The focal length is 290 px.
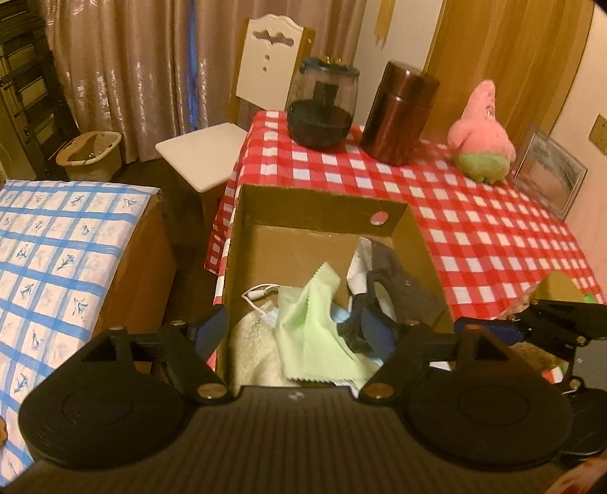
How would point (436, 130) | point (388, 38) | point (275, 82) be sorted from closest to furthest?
point (436, 130) → point (388, 38) → point (275, 82)

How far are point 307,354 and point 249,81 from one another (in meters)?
1.17

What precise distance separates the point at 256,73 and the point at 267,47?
0.417 feet

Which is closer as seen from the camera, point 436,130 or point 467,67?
point 467,67

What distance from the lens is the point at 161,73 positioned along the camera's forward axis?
1.19 meters

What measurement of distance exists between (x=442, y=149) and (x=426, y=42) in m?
0.28

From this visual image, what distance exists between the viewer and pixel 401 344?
8.6 cm

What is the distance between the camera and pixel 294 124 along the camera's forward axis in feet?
1.61

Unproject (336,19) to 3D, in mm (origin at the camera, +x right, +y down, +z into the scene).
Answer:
(169, -1101, 1047)

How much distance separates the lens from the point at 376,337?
117mm

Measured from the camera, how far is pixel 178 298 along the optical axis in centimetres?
107.1

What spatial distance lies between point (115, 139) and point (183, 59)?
0.65 meters

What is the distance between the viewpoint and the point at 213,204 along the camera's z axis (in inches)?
39.59

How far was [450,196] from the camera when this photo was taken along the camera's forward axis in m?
0.51

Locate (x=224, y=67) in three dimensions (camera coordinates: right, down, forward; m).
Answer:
(-0.406, -0.936, 1.228)

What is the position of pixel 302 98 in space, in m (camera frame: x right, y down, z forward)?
(-0.001, -0.268, 0.463)

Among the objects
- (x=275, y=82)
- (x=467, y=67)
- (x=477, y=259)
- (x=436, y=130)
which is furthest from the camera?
(x=275, y=82)

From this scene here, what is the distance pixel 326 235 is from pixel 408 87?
1.044 ft

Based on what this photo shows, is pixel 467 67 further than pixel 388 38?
No

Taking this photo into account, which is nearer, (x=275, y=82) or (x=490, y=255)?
(x=490, y=255)

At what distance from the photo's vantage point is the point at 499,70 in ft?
1.58

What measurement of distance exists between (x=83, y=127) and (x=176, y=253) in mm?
1234

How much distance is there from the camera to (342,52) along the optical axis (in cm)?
116.2
